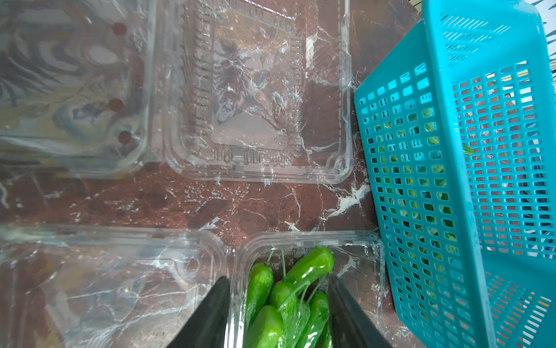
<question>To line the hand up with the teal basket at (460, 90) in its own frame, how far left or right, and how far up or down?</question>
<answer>right by 11.0 inches; up by 2.4 inches</answer>
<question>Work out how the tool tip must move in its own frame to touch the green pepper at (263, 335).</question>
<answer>left by 0.4 inches; down by 3.1 inches; forward by 0.6 inches</answer>
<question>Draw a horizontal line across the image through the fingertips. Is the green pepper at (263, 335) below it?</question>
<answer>yes</answer>
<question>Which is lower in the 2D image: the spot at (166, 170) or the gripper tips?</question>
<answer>the gripper tips</answer>
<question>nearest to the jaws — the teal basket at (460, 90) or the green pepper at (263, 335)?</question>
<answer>the green pepper</answer>
